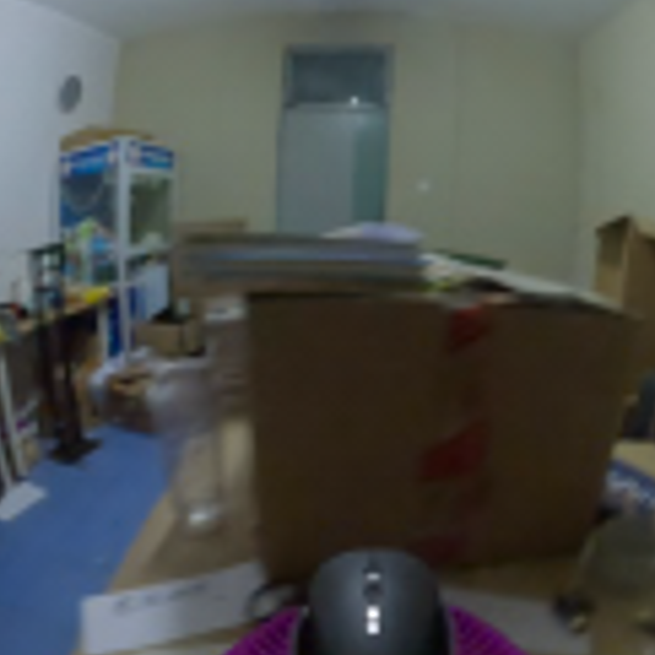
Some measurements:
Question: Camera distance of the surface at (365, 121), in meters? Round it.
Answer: 3.56 meters

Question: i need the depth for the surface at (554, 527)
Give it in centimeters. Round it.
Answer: 48 centimeters

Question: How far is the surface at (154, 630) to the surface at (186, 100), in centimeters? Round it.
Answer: 412 centimeters

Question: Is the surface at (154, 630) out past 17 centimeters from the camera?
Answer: Yep

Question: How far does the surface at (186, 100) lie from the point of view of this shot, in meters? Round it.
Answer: 3.63 meters

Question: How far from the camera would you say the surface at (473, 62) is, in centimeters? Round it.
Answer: 339 centimeters

